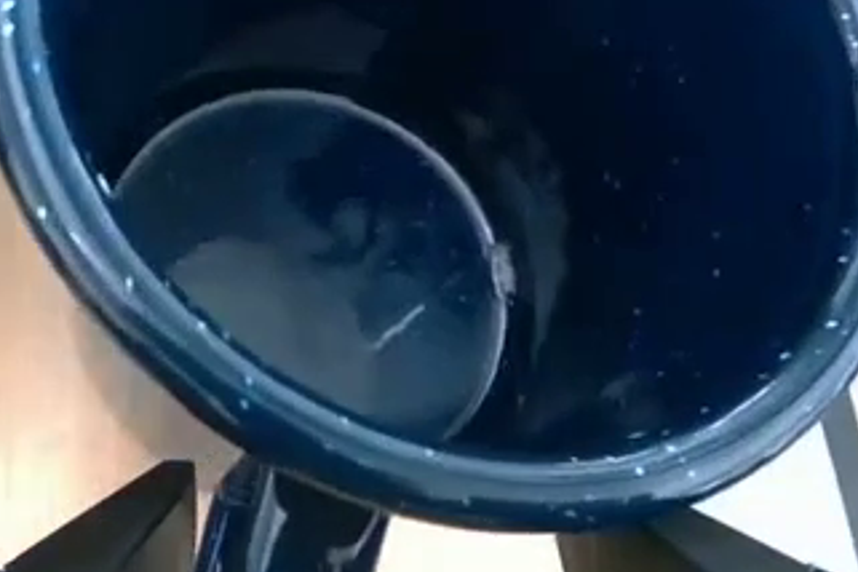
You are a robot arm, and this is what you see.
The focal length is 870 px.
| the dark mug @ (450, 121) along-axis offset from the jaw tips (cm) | 5.7 |
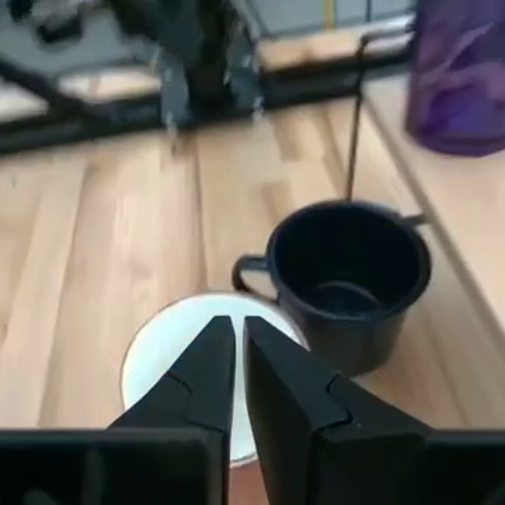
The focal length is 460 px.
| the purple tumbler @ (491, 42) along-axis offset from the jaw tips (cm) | 13.1 |
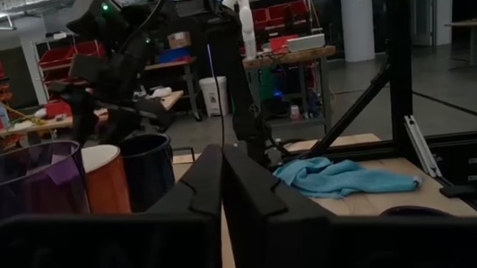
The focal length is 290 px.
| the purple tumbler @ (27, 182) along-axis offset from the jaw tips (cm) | 6.9 |
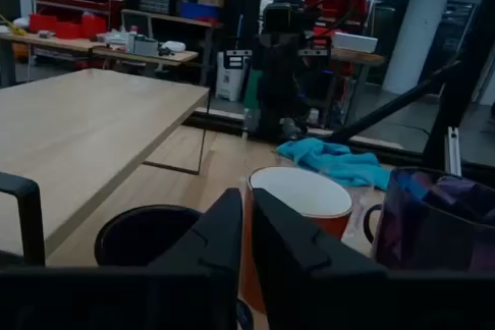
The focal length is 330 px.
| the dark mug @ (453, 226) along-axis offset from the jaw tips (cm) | 8.8 |
